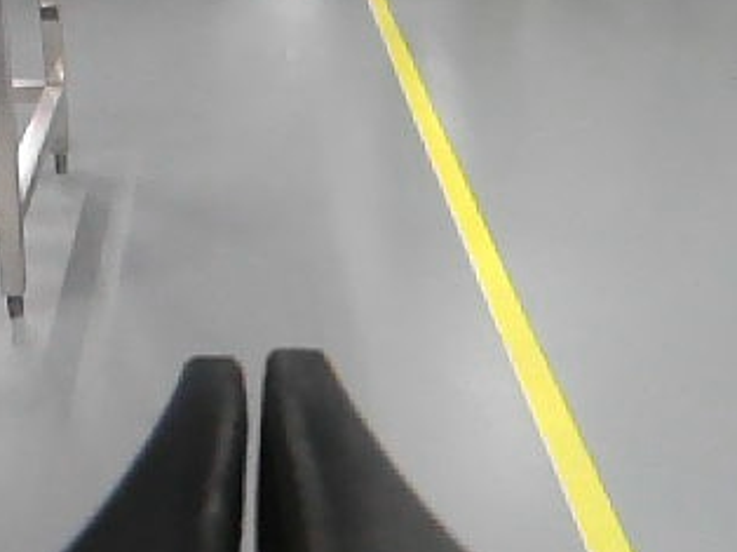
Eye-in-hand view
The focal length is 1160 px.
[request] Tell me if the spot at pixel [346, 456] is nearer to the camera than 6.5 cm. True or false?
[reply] false
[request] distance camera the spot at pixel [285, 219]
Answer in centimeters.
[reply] Roughly 223.8 cm from the viewpoint.
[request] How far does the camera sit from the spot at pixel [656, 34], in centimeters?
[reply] 338.2 cm, roughly.
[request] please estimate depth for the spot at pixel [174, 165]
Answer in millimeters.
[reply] Its depth is about 2417 mm.
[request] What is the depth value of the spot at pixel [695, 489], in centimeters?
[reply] It's about 163.0 cm away.
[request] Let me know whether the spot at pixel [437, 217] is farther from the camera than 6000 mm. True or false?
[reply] false
